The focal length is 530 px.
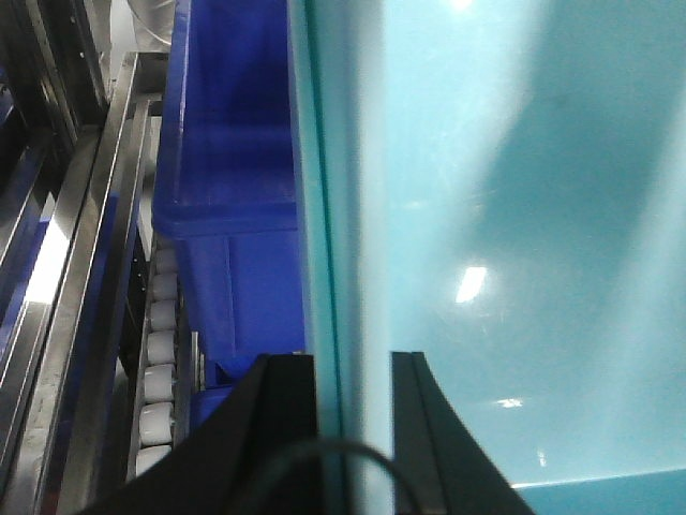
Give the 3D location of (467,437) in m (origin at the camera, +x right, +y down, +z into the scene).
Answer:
(0.021, 0.031, 0.082)

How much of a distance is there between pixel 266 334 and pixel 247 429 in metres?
0.393

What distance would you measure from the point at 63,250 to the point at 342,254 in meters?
0.520

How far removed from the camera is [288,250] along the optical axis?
398 mm

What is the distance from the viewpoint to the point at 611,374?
0.682 feet

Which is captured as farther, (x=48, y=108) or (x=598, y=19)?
(x=48, y=108)

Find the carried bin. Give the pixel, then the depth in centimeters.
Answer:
[515, 214], 19.3 centimeters

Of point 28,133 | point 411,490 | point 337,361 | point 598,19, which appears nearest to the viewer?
point 411,490

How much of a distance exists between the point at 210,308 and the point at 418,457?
401 mm

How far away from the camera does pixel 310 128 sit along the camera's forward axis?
10.9cm

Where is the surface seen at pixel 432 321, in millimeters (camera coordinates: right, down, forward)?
(37, 32, 194)

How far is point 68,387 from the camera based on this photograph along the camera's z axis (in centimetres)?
44.0

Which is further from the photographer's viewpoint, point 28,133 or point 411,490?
point 28,133

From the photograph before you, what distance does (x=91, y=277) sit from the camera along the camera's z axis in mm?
517

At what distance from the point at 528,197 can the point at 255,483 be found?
0.494 ft

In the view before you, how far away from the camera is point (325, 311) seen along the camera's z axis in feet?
0.315

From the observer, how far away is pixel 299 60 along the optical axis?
0.113 meters

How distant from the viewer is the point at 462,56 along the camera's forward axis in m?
0.185
